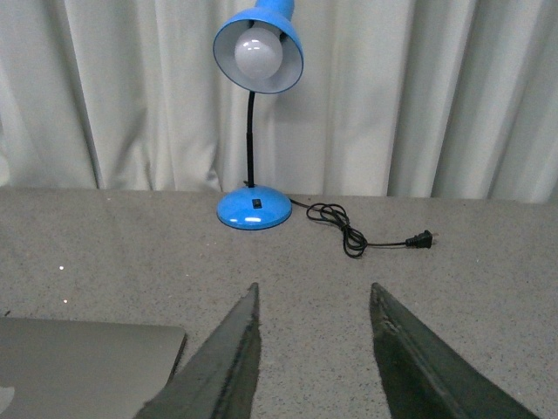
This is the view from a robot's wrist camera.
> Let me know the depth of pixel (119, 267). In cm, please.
Roughly 50.9 centimeters.
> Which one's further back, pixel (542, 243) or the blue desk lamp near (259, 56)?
Pixel (542, 243) is more distant.
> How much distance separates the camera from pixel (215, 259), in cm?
It's 52.2 centimeters away.
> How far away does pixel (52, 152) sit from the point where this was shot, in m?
Close to 0.683 meters.
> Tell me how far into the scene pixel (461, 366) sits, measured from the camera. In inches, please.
Roughly 2.7 inches.
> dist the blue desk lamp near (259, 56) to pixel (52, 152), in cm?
That's roughly 51.3 centimeters.
